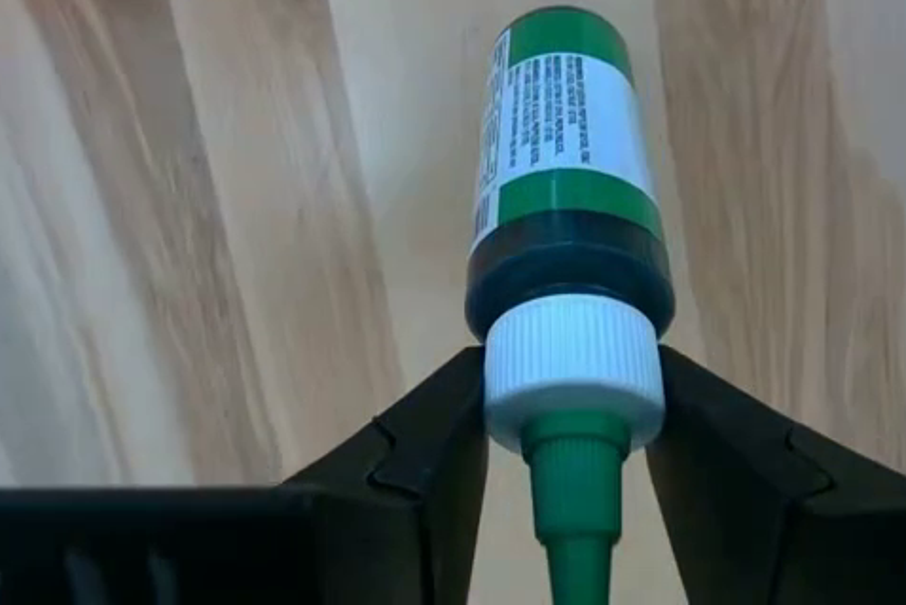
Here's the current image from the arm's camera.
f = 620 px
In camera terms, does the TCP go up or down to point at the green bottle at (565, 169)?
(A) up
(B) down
(A) up
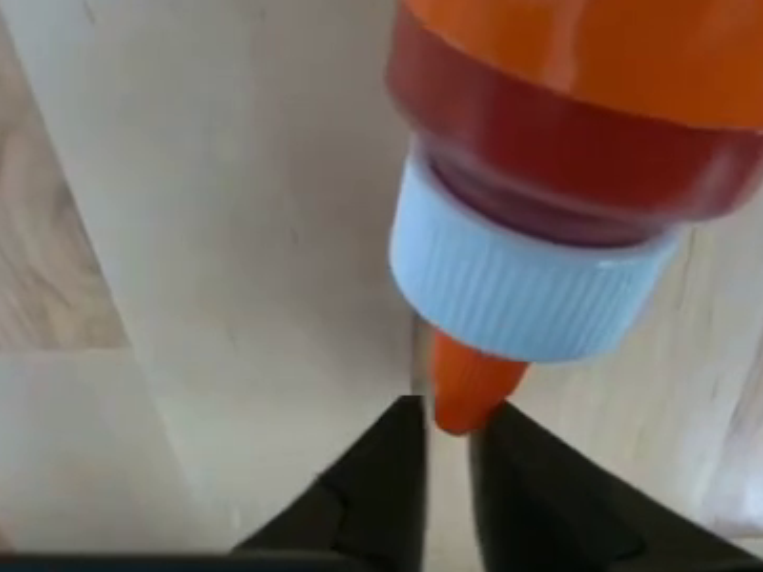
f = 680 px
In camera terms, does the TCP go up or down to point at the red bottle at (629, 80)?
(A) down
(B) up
(B) up
